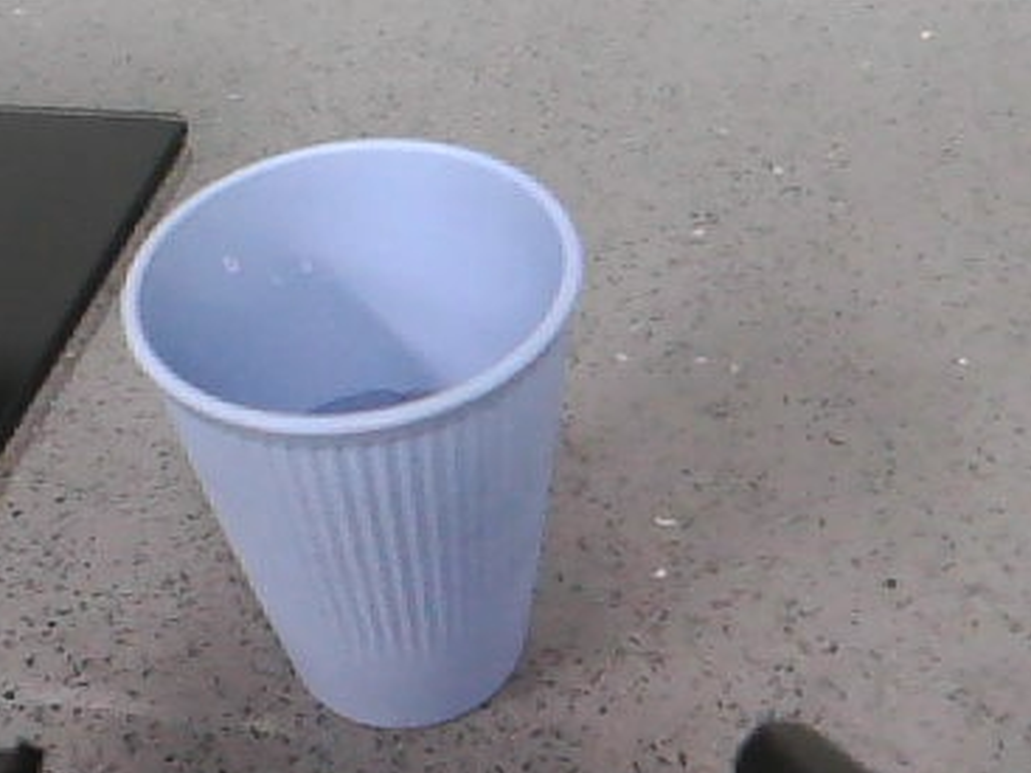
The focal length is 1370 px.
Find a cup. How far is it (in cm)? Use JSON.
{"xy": [360, 423], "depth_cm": 21.8}
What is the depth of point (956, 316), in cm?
37.7
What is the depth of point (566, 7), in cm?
51.4
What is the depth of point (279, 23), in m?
0.530
